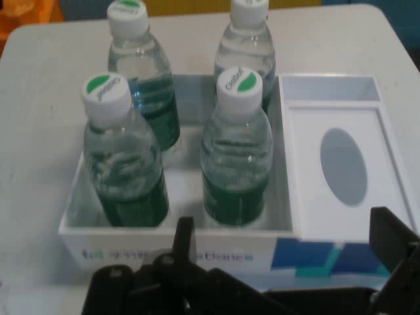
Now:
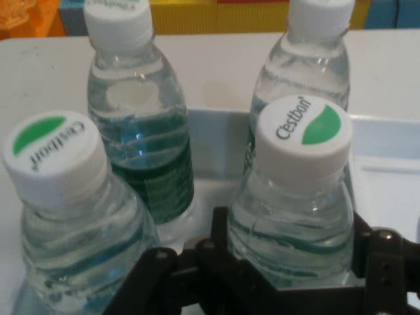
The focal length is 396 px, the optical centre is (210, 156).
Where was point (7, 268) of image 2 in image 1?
[54, 190]
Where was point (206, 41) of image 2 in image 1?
[185, 21]
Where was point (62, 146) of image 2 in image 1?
[110, 89]
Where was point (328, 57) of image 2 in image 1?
[257, 34]
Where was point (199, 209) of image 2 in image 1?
[184, 146]
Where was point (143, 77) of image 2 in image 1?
[143, 52]
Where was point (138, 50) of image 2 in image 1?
[140, 36]
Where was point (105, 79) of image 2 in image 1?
[120, 54]
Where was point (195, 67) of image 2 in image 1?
[177, 42]
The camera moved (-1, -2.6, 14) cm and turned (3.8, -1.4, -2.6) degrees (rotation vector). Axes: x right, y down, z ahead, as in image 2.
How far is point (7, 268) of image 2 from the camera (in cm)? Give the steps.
In image 1: (54, 190)
Lens distortion: small
Without the rotation = (54, 190) rotated by (-3.8, 1.4, 2.6) degrees = (62, 209)
Shift in y = 209 - 268 = -59 px
Pixels from centre = 209 - 156 = 53 px
Depth = (focal length * move down - pixels from centre * move ahead) / shift = (396 * (-2.6) - 53 * 14) / (-59) = (-1029.6 - 742) / (-59) = -1771.6 / (-59) = 30.0 cm
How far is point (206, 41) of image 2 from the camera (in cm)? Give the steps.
In image 1: (185, 21)
Lens distortion: small
Without the rotation = (185, 21) rotated by (-3.8, 1.4, 2.6) degrees = (201, 49)
Shift in y = 49 - 41 = 8 px, too small to triangulate
Depth ~ 51.4 cm
